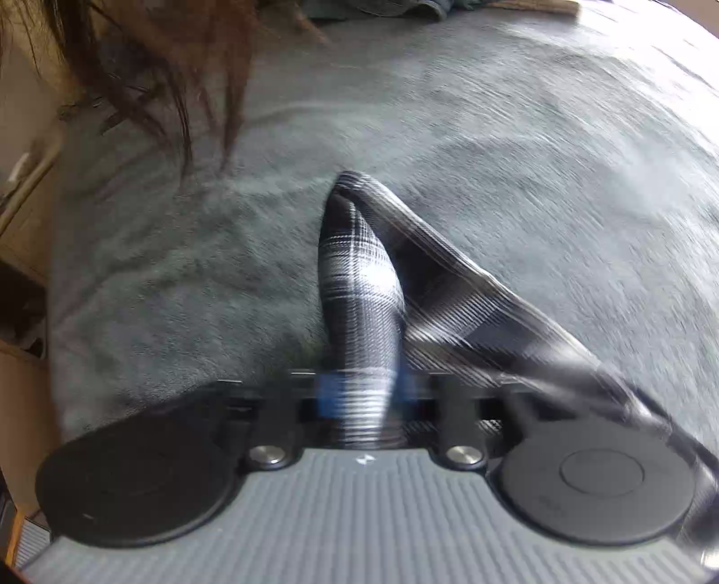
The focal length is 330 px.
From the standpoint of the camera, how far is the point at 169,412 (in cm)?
6.8

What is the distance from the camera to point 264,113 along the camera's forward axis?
0.313 meters

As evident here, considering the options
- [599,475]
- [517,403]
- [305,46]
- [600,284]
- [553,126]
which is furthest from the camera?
[305,46]

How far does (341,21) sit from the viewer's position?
1.321 ft

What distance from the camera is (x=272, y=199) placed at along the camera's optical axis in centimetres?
24.7

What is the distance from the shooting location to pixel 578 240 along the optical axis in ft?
0.609

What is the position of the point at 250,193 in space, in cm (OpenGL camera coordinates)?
(-9.1, 7.3, -25.5)

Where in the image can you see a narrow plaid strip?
[359, 292]

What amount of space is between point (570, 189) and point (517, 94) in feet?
0.402

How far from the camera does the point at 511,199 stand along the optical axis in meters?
0.209

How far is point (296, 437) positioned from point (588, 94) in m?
0.377

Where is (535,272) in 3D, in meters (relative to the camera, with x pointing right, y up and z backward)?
(0.105, 0.007, -0.184)

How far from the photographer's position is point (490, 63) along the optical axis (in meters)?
0.286

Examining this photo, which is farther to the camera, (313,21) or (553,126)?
(313,21)

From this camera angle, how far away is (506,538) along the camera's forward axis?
0.119ft

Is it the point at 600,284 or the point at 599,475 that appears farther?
the point at 600,284

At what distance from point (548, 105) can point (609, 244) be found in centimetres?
15.4
